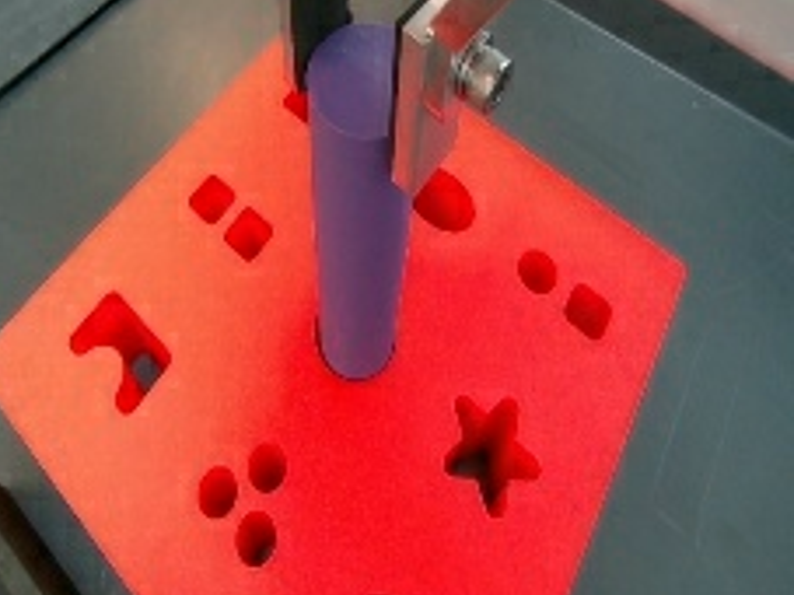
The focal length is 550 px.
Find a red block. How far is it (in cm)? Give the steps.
Position in the image: (169, 379)
Opposite edges: (47, 284), (604, 493)
Size in pixels = sqrt((604 - 47)**2 + (493 - 284)**2) = 595 px
True size ~ 24.3 cm
Depth = focal length * true size / size in pixels = 550 * 24.3 / 595 = 22.5 cm
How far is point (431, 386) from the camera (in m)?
0.227
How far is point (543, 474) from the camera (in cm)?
21.2
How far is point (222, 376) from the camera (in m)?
0.228
